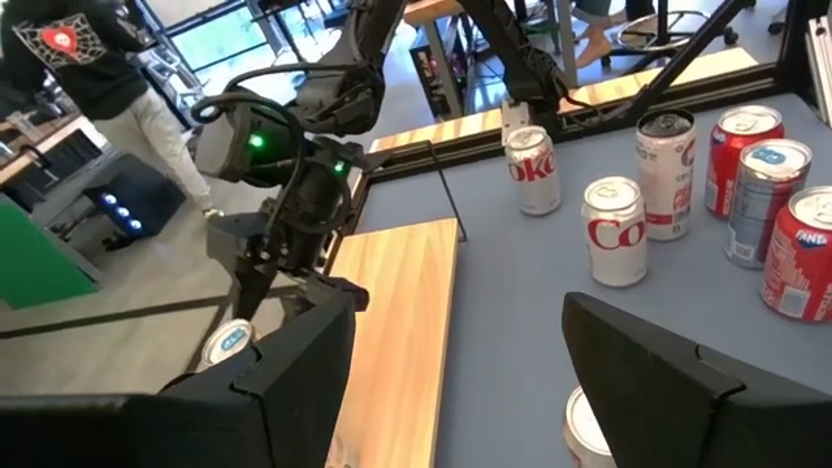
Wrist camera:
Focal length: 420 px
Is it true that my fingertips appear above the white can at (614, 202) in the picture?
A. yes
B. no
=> B
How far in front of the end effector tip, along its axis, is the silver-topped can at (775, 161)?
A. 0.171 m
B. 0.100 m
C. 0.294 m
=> C
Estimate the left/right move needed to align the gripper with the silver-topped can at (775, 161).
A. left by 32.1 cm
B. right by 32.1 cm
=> B
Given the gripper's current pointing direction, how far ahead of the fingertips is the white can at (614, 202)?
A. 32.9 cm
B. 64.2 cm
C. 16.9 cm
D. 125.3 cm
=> A
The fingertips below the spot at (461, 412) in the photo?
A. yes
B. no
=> B
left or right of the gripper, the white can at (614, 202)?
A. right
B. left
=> A
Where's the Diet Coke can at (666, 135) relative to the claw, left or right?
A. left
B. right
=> B
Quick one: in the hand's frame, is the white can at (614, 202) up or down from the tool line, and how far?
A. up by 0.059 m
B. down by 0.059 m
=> B
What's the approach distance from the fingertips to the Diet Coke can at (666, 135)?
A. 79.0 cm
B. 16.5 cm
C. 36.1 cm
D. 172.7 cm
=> C
